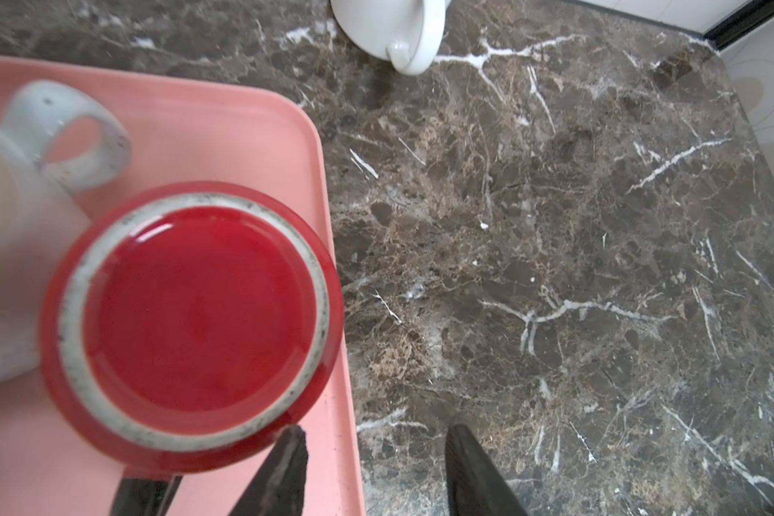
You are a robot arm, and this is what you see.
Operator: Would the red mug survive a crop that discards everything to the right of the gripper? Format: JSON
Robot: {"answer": "yes"}
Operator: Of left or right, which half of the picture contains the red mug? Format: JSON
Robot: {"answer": "left"}
